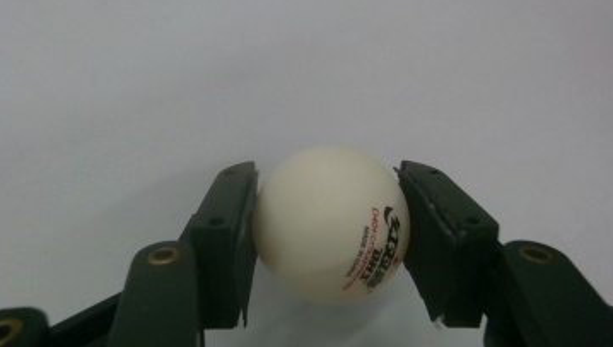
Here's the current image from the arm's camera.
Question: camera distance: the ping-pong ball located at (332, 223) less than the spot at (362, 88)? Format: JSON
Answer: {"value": true}

